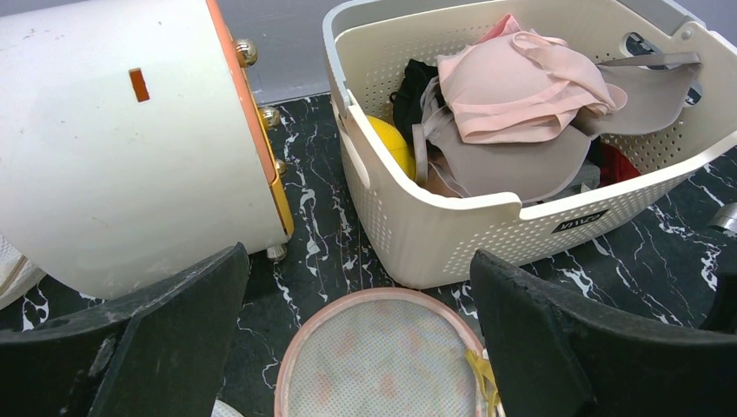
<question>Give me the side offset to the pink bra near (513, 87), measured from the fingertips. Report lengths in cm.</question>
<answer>Right 14.5 centimetres</answer>
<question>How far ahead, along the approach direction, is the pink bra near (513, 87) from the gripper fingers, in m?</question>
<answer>Approx. 0.241 metres</answer>
